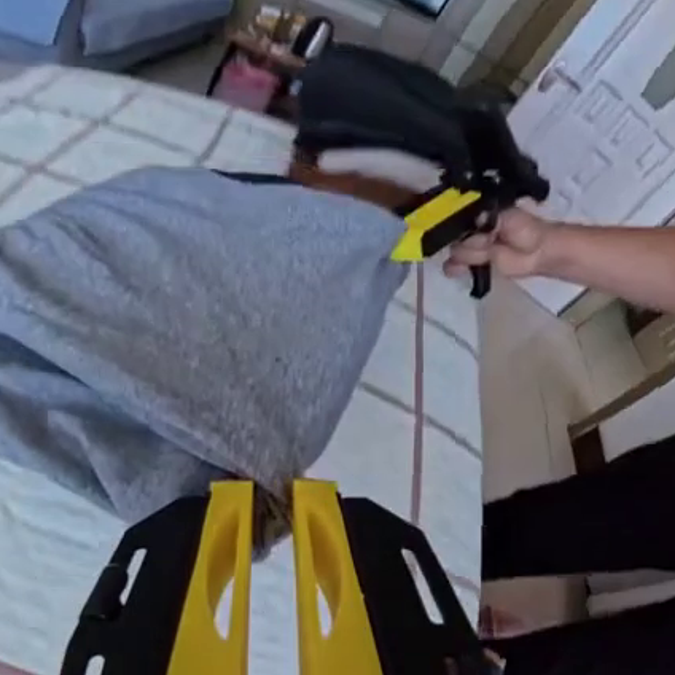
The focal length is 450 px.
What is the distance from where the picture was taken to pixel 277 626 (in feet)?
0.870

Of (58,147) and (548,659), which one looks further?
(58,147)

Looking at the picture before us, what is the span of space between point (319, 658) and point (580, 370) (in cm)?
243.5

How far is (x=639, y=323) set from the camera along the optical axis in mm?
3052

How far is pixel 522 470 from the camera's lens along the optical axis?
1.420 m

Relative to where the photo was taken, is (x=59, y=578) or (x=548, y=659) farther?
(x=548, y=659)

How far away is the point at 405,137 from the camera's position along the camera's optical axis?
1.938 feet

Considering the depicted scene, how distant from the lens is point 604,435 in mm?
1578

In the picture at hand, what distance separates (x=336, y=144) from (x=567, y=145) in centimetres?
170.9

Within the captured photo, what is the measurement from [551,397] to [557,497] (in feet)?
4.540

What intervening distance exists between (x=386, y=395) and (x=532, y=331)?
1.857 m

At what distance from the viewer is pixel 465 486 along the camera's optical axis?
450 mm

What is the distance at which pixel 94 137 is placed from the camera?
585mm

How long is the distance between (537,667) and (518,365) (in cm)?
153.1

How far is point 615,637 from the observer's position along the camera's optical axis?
365 mm

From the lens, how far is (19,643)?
180 millimetres

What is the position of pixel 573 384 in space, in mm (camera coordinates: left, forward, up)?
(-1127, 2021, -153)

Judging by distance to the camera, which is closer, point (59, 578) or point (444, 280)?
point (59, 578)

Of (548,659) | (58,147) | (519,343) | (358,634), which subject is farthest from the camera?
(519,343)

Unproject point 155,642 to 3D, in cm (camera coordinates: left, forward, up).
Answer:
(3.1, 6.0, -5.1)

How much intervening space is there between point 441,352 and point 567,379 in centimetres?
173.1

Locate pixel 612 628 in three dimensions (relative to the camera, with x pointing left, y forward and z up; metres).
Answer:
(-0.327, 0.381, -0.285)

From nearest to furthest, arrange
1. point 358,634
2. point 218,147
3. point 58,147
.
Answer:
1. point 358,634
2. point 58,147
3. point 218,147
